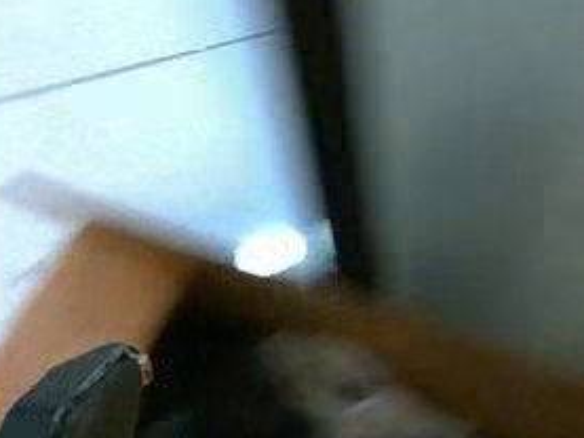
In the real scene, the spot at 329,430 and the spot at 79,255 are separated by 19.3 centimetres, point to point.
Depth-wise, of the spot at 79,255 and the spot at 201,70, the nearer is the spot at 79,255.
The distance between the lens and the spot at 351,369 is 54.2 centimetres.
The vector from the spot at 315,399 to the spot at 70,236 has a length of 18.2 centimetres.
